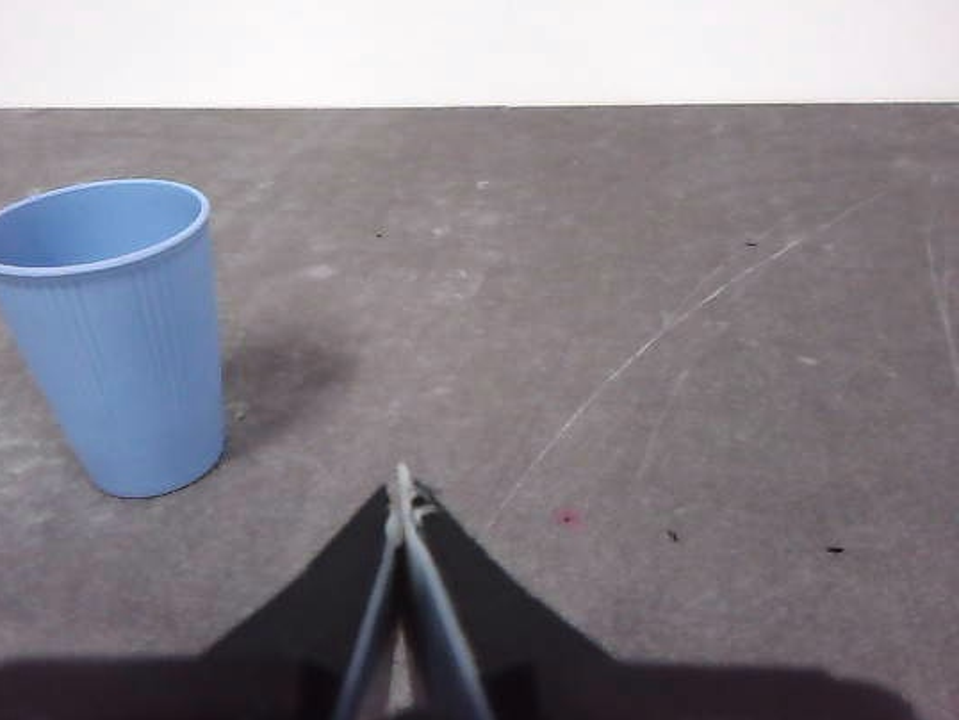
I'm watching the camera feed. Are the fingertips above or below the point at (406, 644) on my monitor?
above

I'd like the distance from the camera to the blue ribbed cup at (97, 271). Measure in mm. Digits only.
258

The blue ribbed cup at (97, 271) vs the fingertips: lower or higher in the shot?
higher

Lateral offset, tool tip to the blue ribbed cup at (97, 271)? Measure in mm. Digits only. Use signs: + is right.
-97

